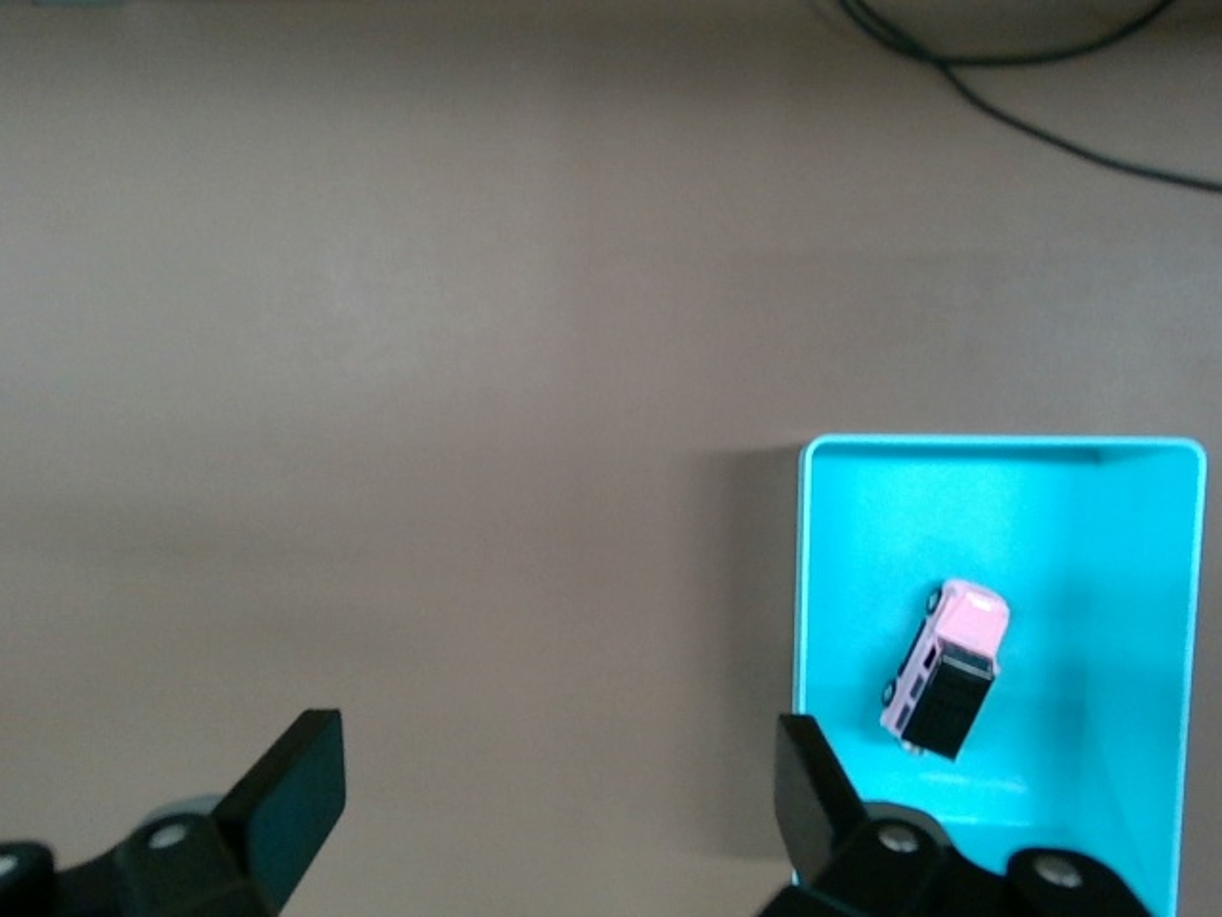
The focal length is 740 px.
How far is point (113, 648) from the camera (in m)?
0.66
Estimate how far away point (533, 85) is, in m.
0.57
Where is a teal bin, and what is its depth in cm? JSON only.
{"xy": [1079, 526], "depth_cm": 55.3}
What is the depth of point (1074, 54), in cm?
52.1
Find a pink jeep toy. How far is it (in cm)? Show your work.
Position in the image: (936, 696)
Endpoints: (908, 749), (986, 588)
Span in the image = √((986 − 908)² + (749 − 588)²) = 179 px
True span ≈ 13.0 cm
Distance = focal length × true span ÷ span in the image = 740 × 13.0 ÷ 179 = 53.7 cm
